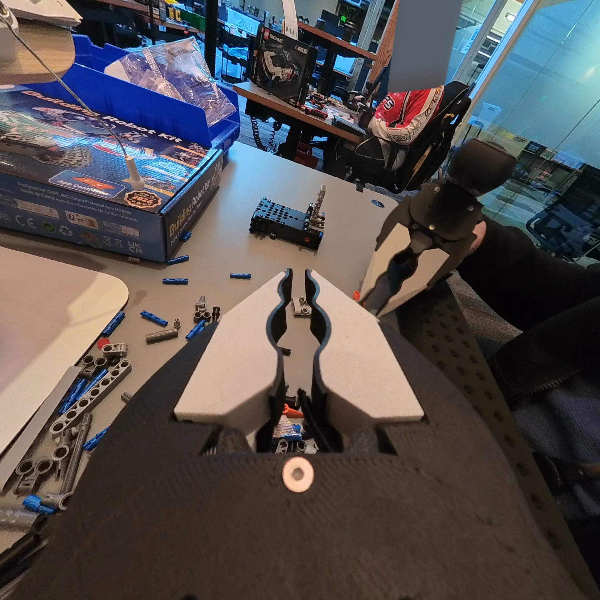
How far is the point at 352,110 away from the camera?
2.043 meters

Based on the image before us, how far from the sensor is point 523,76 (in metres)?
2.543

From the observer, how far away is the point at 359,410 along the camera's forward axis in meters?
0.065

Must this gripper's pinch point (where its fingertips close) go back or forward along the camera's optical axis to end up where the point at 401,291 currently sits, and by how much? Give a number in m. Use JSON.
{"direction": "forward", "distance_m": 0.130}

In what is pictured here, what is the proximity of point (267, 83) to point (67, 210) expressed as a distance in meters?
1.763

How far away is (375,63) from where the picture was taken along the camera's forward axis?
278.3 cm

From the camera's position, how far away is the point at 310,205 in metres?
0.388

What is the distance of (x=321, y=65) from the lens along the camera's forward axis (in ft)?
12.544

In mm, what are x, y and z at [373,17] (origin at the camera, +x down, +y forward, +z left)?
(-5410, 4824, -1416)

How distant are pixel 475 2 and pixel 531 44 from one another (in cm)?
235.2

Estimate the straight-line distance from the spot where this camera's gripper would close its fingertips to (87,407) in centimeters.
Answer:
16.3

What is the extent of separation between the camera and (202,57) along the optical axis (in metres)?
0.472

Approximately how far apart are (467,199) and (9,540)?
418mm

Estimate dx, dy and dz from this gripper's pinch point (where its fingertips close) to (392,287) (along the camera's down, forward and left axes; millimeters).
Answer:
(-3, 216, -136)

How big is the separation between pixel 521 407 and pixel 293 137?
66.75 inches

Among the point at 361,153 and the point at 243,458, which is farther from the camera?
the point at 361,153

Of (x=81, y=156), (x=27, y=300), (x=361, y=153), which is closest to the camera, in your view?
(x=27, y=300)

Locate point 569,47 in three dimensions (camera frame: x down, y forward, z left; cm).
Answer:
(-213.7, 213.5, -228.3)

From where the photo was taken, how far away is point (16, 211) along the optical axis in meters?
0.234

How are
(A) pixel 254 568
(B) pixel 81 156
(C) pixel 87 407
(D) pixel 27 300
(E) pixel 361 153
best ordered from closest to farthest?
(A) pixel 254 568 < (C) pixel 87 407 < (D) pixel 27 300 < (B) pixel 81 156 < (E) pixel 361 153

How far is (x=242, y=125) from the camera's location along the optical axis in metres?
3.024

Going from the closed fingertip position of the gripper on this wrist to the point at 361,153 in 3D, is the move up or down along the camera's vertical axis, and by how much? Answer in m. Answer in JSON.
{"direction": "up", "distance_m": 0.998}

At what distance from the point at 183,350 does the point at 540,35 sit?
167.95 inches

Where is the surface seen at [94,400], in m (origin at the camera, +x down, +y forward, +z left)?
(0.066, 0.167, 0.136)

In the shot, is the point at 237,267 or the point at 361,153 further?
the point at 361,153

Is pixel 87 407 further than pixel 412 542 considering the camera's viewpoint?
Yes

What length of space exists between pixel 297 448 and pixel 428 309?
245 millimetres
